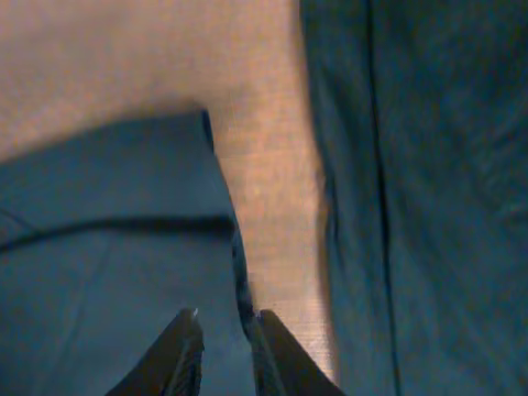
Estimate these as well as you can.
[request] Compute the distance from the fingertips to the black cloth @ (x=444, y=77).
[reply] approx. 15.8 cm
